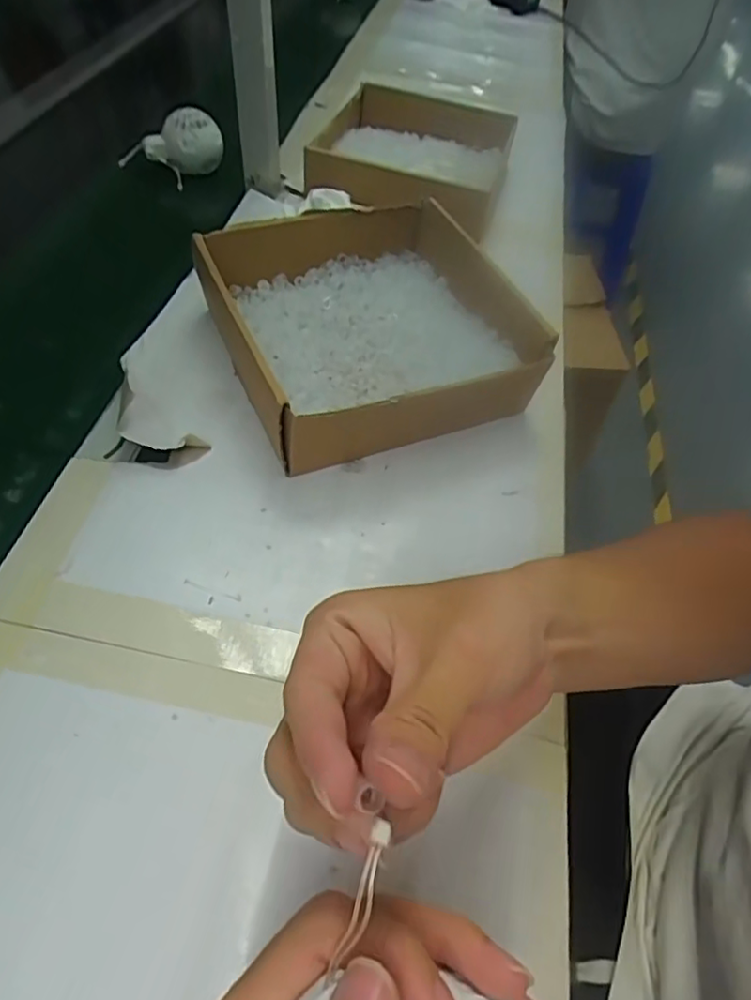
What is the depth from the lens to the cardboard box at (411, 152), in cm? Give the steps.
Edge pixels: (305, 146), (496, 203)
Actual size parallel to the image plane ≈ 22.8 cm
Size in the image = √((496 − 305)² + (203 − 146)²) = 199 px
Focal length ≈ 600 px
Distance = focal length × actual size ÷ size in the image = 600 × 22.8 ÷ 199 = 68.7 cm
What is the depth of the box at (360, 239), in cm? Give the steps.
Edge pixels: (258, 420), (558, 334)
Actual size parallel to the image plane ≈ 24.4 cm
Size in the image = √((558 − 258)² + (420 − 334)²) = 312 px
Distance = focal length × actual size ÷ size in the image = 600 × 24.4 ÷ 312 = 46.9 cm
